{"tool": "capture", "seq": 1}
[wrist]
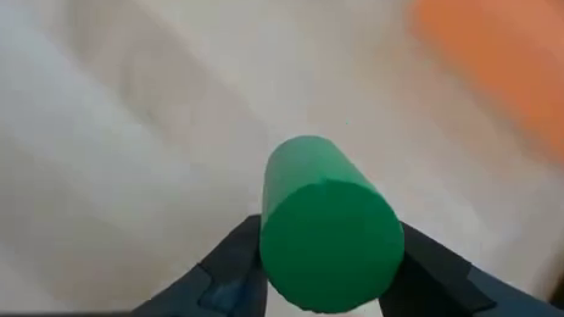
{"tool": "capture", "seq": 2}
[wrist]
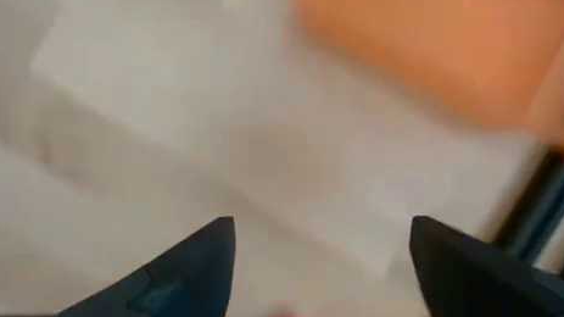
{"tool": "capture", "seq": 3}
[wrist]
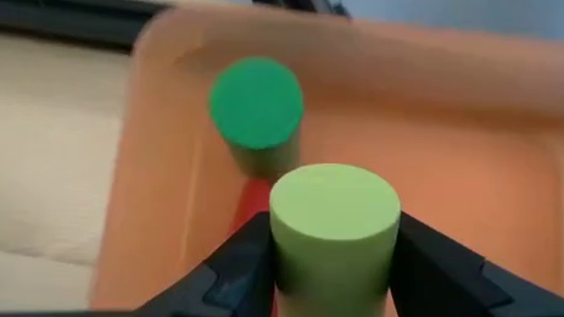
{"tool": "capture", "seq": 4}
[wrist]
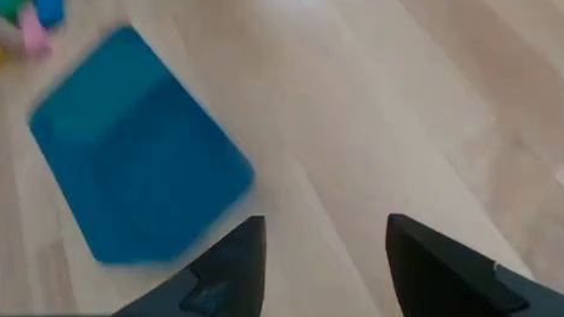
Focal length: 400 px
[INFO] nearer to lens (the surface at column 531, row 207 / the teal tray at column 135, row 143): the surface at column 531, row 207
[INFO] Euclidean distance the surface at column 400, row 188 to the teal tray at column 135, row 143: 9.7 inches
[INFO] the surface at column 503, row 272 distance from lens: 2.8 inches
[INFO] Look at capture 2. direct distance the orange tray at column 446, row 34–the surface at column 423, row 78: 1.2 inches
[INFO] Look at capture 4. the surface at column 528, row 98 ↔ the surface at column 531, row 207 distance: 3.0 inches
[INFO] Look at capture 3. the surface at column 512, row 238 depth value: 6.4 inches
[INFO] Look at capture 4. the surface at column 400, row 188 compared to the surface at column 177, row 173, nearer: the surface at column 400, row 188
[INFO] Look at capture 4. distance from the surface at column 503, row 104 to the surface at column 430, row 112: 1.9 inches
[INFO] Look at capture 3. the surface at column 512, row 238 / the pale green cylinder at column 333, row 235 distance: 4.8 inches
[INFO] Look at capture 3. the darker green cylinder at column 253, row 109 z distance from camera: 4.3 inches
